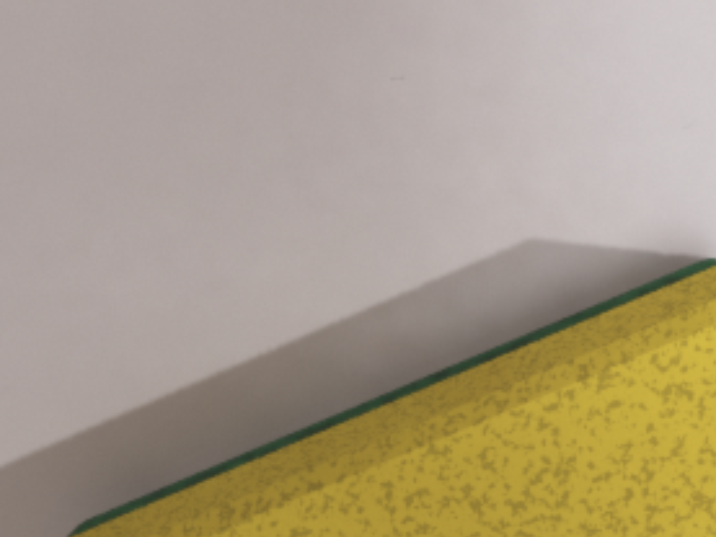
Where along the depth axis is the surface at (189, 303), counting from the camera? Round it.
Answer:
0.13 m
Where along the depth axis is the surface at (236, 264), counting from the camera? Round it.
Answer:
0.13 m
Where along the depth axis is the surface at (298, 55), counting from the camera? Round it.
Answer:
0.13 m
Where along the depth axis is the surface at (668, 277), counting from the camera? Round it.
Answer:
0.12 m
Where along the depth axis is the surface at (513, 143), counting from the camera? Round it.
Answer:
0.13 m
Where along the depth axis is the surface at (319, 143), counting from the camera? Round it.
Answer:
0.13 m
